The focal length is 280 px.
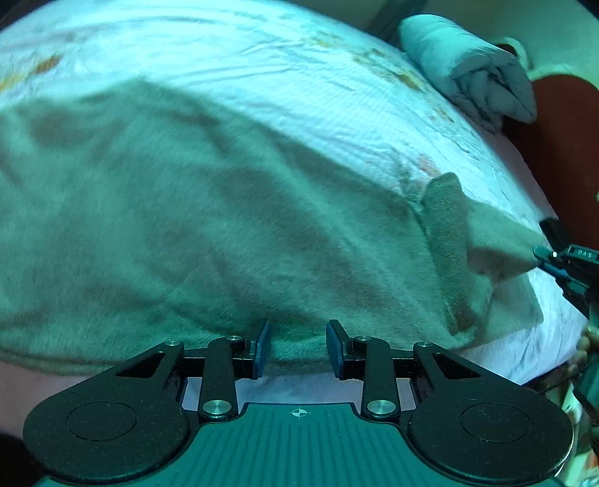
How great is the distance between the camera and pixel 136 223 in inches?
5.76

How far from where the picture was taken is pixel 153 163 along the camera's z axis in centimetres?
16.9

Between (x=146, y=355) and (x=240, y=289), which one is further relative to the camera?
(x=240, y=289)

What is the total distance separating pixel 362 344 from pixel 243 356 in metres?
0.044

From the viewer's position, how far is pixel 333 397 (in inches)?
5.96

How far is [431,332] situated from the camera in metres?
0.203

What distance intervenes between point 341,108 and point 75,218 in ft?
1.148

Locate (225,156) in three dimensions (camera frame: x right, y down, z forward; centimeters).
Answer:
(-5.3, -7.6, 19.4)

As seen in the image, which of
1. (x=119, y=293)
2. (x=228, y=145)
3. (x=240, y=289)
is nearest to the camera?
(x=119, y=293)

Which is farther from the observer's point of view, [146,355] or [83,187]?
[83,187]

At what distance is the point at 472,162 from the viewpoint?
49.7 cm

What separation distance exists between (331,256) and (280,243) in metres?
0.037

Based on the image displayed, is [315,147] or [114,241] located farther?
[315,147]

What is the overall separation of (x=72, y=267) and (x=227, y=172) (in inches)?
4.81

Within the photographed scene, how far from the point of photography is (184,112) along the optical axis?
0.197 m

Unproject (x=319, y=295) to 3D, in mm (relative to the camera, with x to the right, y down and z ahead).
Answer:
(14, 23, 174)

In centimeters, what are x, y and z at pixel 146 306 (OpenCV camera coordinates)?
(-7.8, 2.5, 12.9)

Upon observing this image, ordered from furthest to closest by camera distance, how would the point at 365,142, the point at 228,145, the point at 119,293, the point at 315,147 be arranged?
the point at 365,142
the point at 315,147
the point at 228,145
the point at 119,293

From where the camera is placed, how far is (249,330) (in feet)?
0.483

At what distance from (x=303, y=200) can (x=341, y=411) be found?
0.535ft

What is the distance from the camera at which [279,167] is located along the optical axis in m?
0.208

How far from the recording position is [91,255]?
0.415 feet

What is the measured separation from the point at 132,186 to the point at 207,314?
98 mm
